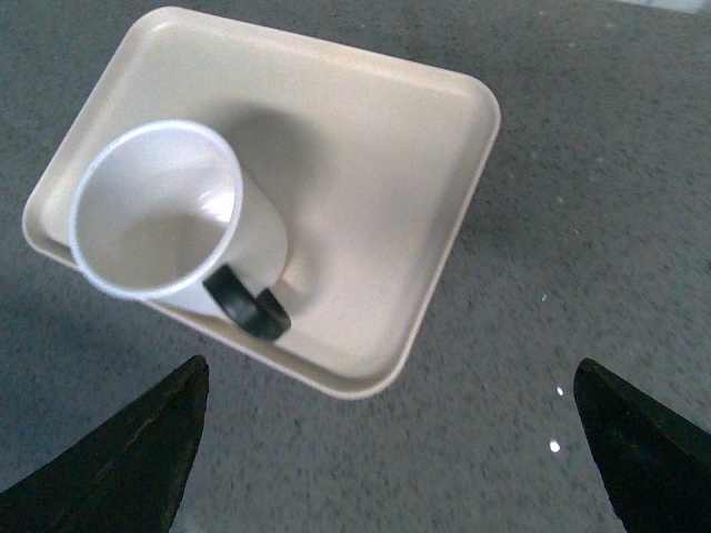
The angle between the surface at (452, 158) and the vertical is 90°.
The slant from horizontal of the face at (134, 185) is 74°.
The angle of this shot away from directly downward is 18°.
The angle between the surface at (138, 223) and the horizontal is 77°.
